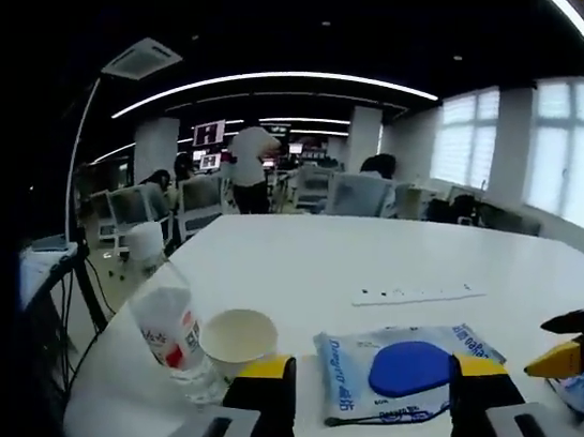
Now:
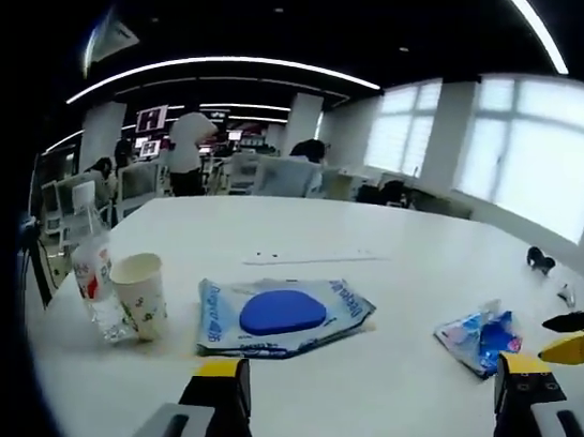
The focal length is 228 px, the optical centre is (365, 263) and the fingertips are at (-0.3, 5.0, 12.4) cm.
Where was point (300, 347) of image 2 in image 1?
[442, 408]
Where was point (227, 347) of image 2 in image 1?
[364, 416]
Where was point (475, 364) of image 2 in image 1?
[581, 408]
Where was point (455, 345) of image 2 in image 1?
[565, 389]
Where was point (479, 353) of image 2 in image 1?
out of view
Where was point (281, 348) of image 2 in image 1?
[422, 411]
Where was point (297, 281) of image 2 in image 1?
[419, 328]
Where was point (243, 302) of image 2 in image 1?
[370, 359]
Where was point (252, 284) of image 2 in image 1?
[371, 334]
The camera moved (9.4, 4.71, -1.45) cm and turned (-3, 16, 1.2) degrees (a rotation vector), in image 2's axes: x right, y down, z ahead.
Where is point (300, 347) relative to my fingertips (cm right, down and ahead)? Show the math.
In image 1: (442, 408)
Lens distortion: too large to triangulate
Depth by eye ≈ 22.5 cm
Right of the camera ≈ -7.0 cm
Down from the camera ≈ 9.0 cm
Offset = (right, down, depth) - fingertips = (-7.0, 9.0, 22.5) - (-0.3, 5.0, 12.4) = (-6.7, 4.0, 10.1) cm
Would closing now pinch that exact spot? no
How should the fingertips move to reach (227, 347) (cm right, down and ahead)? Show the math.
In image 1: (364, 416)
Lens distortion: too large to triangulate
Depth by eye ≈ 19.0 cm
Right of the camera ≈ -14.1 cm
Down from the camera ≈ 8.6 cm
Offset = (right, down, depth) - fingertips = (-14.1, 8.6, 19.0) - (-0.3, 5.0, 12.4) = (-13.8, 3.6, 6.6) cm
Would closing now pinch that exact spot? no
